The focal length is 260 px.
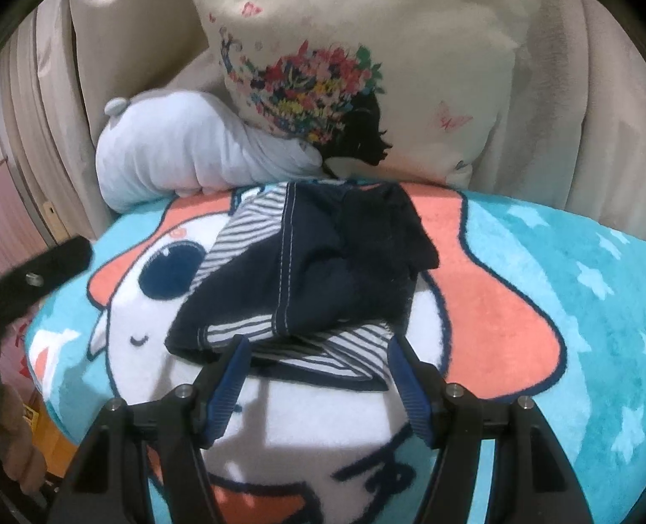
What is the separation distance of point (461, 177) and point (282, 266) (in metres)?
0.238

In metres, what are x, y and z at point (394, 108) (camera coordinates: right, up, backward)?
(0.065, 0.139, -0.200)

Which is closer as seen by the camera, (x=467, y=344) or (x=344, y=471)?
(x=344, y=471)

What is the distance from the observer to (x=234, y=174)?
302 millimetres

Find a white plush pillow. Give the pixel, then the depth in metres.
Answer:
(187,143), 0.266 metres

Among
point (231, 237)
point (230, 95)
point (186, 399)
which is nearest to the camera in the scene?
point (186, 399)

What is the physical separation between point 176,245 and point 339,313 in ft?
0.745

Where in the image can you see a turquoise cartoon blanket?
(554, 282)

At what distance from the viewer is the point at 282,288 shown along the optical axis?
0.144 meters

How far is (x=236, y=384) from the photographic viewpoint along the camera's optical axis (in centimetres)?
9.2

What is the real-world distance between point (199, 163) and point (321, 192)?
8.06 inches

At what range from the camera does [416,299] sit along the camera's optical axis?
0.568 ft

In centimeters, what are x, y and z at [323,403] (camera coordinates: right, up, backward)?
(0.1, -7.7, -12.6)

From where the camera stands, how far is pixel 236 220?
186 mm

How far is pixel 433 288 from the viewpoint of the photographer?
178 millimetres

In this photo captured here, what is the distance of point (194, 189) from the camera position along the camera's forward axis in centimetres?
34.8

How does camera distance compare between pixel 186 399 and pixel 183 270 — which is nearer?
pixel 186 399

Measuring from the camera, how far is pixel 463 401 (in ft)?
0.213

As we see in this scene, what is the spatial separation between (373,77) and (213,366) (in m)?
0.234
